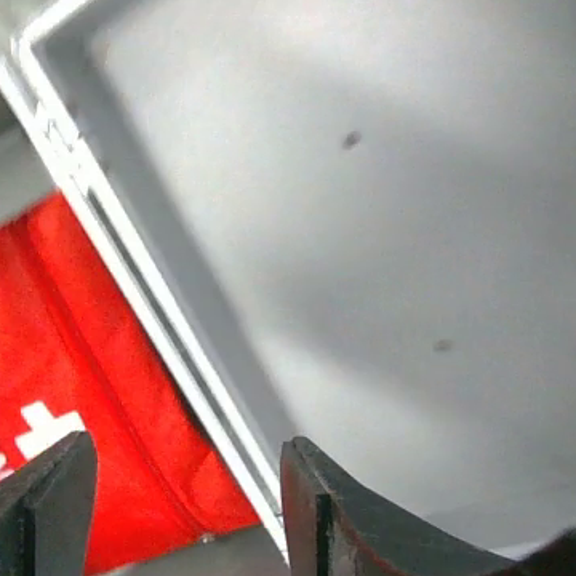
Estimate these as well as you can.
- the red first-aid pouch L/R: left
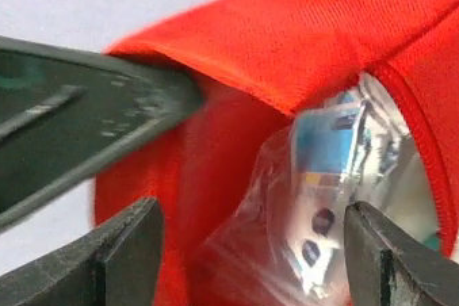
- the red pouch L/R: right
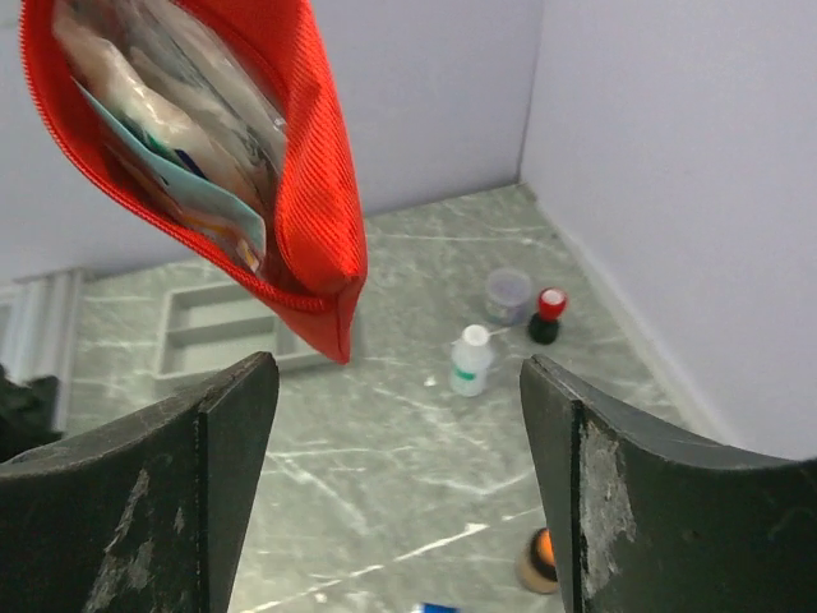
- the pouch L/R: left
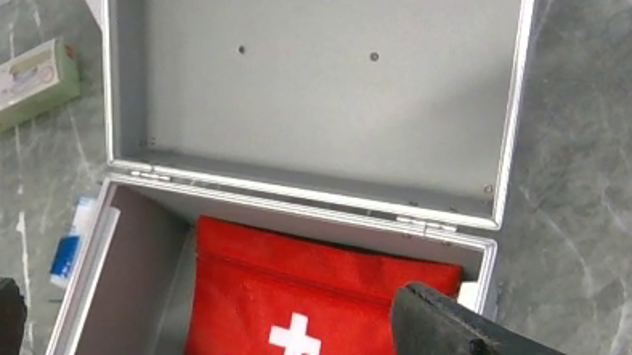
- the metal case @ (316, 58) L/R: right
